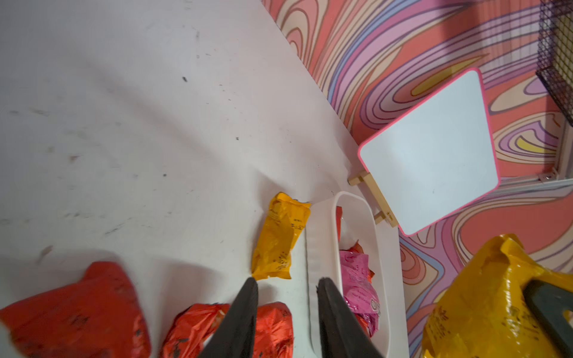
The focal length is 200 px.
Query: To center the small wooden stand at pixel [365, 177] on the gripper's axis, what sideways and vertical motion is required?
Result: 18.3 cm right, 12.5 cm down
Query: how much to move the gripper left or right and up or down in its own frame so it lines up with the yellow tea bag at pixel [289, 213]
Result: 0.3 cm right, 5.9 cm down
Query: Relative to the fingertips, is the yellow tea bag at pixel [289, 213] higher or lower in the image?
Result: higher
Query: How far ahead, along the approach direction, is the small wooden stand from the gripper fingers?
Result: 35.6 cm
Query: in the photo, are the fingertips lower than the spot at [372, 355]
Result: no
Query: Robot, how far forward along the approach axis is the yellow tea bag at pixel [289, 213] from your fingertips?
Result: 13.6 cm
